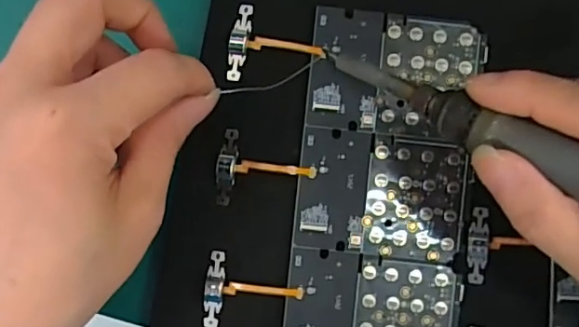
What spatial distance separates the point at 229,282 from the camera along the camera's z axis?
258mm

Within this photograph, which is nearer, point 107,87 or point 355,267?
point 107,87

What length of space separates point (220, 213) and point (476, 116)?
0.395 ft

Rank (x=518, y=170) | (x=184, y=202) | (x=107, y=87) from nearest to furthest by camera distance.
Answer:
1. (x=107, y=87)
2. (x=518, y=170)
3. (x=184, y=202)

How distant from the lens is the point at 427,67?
0.263 metres

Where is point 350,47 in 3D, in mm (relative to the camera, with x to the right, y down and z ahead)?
(28, -54, 260)

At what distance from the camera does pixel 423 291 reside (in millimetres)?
261

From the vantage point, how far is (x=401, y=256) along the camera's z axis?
0.261 metres

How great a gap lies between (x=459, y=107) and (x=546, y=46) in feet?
0.637

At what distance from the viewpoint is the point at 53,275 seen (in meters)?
0.162

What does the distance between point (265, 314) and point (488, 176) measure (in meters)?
0.120

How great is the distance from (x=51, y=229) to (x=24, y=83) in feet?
0.141

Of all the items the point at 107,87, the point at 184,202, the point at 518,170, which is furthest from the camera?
the point at 184,202

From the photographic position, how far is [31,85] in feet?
0.514

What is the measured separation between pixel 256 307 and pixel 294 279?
23 mm

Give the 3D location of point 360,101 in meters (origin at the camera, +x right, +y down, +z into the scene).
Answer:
(0.033, -0.029, 0.260)

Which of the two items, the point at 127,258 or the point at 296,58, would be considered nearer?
the point at 127,258

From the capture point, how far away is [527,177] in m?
0.187

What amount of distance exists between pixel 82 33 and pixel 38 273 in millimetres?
74

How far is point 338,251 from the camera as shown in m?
0.259

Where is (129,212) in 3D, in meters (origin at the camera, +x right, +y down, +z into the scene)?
(-0.052, 0.016, 0.178)

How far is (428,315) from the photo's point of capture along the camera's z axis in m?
0.261

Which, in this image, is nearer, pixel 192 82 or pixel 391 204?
pixel 192 82
